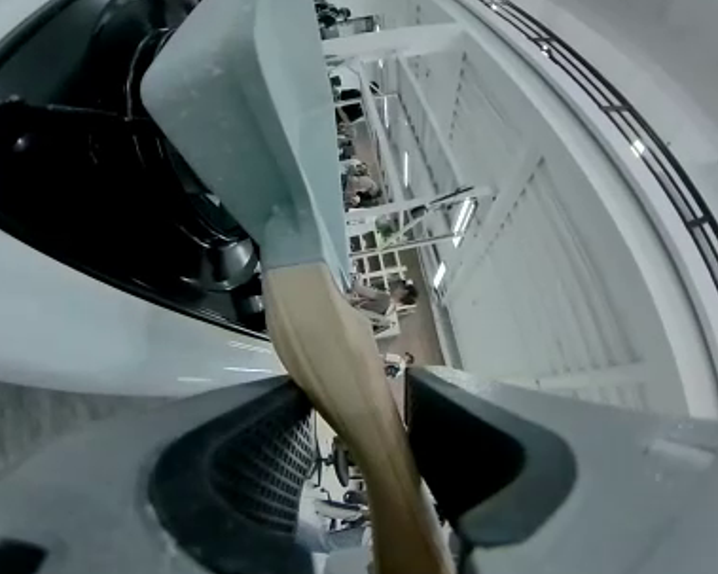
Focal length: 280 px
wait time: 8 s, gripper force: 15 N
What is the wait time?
The wait time is 8 s.

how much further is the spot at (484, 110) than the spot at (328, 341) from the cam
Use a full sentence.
The depth gap between the spot at (328, 341) and the farther spot at (484, 110) is 268.6 cm.

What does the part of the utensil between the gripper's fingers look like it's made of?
It looks like it's made of wood.

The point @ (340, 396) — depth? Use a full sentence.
In this image, the depth of the point @ (340, 396) is roughly 10.0 cm.

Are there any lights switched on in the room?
Yes, there are.

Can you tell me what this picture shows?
A wide-angle wrist camera view shows a gripper holding a pale grey-blue utensil with a wooden handle, with a large indoor room in the background.

